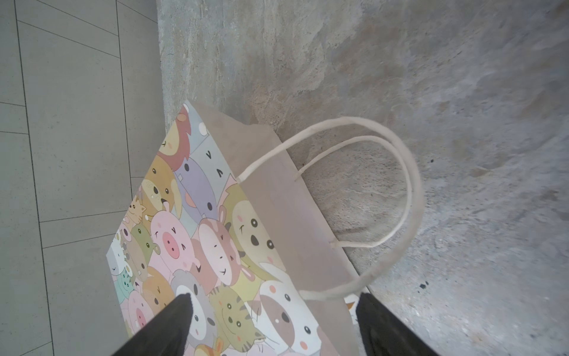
(1) What's the horizontal offset of the paper bag near (215, 246) from the tool tip in this view?
Solution: I'd say 0.046 metres left.
(2) what's the forward distance to the paper bag near (215, 246) from the fingertips along the gripper's axis
Solution: 0.061 metres or so.
